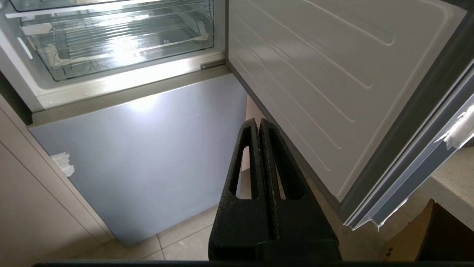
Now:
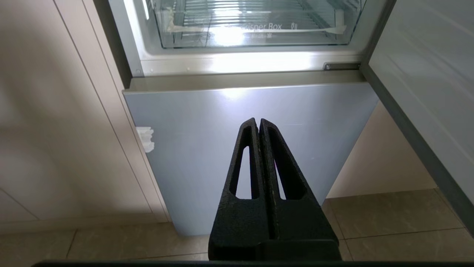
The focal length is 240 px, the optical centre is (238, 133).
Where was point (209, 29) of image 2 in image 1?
[95, 57]
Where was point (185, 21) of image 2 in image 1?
[70, 53]
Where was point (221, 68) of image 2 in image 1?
[116, 87]
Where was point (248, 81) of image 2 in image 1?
[143, 92]
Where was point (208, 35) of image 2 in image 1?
[96, 61]
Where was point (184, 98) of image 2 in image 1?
[90, 119]
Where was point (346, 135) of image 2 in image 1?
[236, 114]
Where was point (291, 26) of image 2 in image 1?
[165, 42]
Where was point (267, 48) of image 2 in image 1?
[152, 62]
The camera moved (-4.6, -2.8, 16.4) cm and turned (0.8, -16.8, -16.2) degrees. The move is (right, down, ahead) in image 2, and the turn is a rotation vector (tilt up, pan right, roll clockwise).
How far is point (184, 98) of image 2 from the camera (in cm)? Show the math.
In image 1: (90, 119)
Lens distortion: small
With the camera's turn undone = (90, 119) rotated by (-0.8, 16.8, 16.2) degrees = (181, 97)
Disparity in x = 181 - 184 = -3 px, too small to triangulate
Estimated depth: about 53.5 cm
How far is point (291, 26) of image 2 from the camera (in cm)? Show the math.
In image 1: (165, 42)
Lens distortion: small
With the camera's turn undone = (165, 42) rotated by (-0.8, 16.8, 16.2) degrees = (263, 42)
Disparity in x = 263 - 291 = -28 px
Pixels from centre = 263 - 238 = 25 px
Depth = (focal length * move right - pixels from centre * move ahead) / disparity = (240 * (-4.6) - 25 * 16.4) / (-28) = (-1104 - 410) / (-28) = -1514 / (-28) = 54.1 cm
